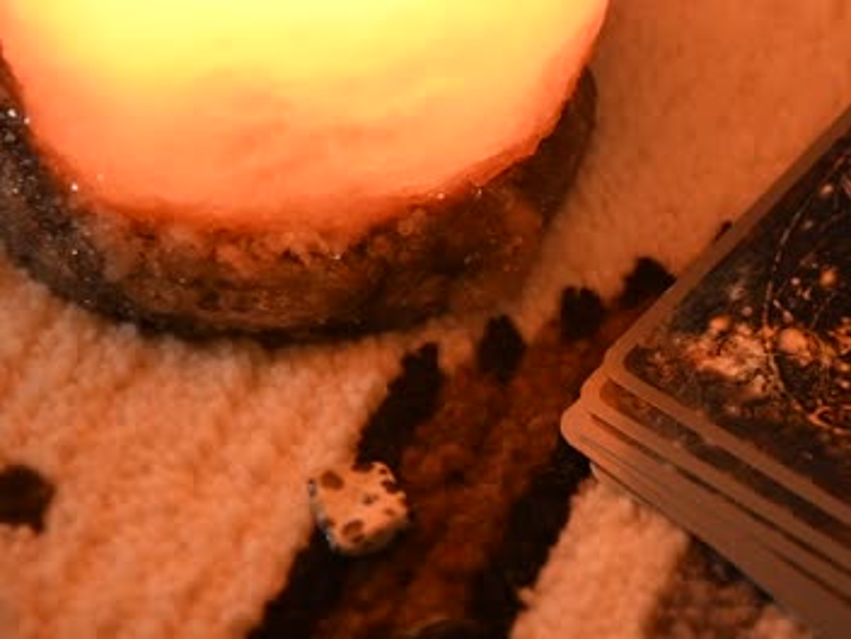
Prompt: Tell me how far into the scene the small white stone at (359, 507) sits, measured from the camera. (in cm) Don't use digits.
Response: thirty-eight centimetres

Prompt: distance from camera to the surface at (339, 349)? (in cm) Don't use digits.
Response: forty-one centimetres

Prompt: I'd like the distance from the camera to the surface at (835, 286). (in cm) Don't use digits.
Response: forty centimetres

